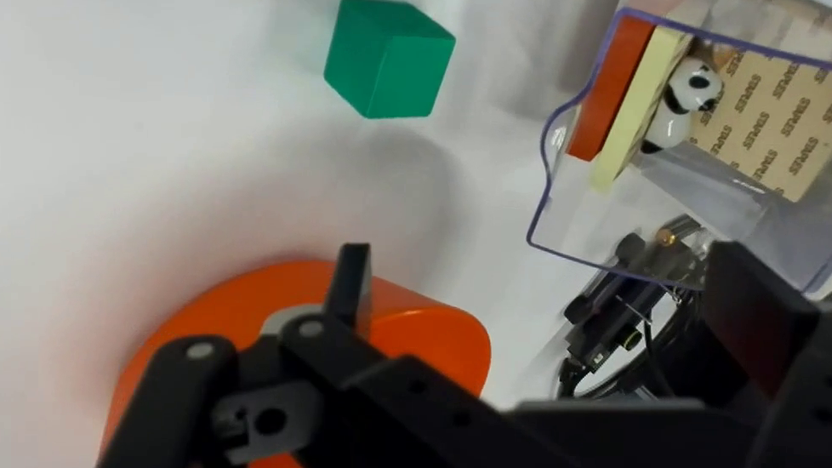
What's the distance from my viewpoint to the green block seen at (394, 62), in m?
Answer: I'd estimate 0.195 m.
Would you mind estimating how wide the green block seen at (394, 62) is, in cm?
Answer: Just about 4.0 cm.
